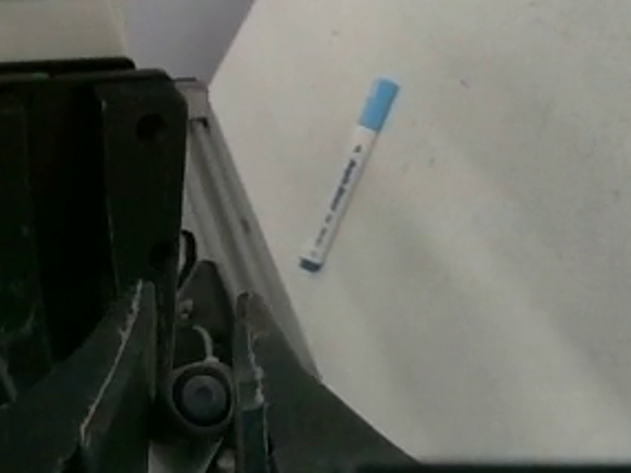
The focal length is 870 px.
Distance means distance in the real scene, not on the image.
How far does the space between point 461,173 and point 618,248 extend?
10.9cm

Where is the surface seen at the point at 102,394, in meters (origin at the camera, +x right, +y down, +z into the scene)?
(-0.024, 0.018, 0.095)

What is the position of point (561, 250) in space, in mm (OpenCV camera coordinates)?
(102, 6, 374)

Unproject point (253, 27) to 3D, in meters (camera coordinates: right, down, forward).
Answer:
(-0.052, -0.174, 0.716)

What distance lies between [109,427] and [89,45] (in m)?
0.156

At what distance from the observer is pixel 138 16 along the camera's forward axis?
29.78 inches

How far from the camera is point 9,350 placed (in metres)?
0.200

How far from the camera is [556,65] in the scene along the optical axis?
0.406m

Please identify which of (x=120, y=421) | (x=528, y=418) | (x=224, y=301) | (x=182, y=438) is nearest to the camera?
(x=120, y=421)

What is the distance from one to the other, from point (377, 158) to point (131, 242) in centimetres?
31.2

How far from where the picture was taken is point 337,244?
52.3cm

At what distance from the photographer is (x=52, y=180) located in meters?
0.211

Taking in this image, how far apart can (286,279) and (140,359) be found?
17.65 inches

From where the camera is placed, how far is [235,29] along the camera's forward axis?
791mm

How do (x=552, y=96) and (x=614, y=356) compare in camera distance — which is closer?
(x=614, y=356)

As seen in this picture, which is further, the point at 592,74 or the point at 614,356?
the point at 592,74

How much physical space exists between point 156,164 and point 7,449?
14.1 centimetres

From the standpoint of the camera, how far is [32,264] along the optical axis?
0.663ft

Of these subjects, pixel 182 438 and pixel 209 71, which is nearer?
pixel 182 438

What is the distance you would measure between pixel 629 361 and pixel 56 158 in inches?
8.95

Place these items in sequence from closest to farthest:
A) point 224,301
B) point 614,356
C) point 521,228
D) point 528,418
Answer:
1. point 614,356
2. point 528,418
3. point 521,228
4. point 224,301

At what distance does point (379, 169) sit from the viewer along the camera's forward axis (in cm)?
50.5

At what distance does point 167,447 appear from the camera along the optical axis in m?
0.124
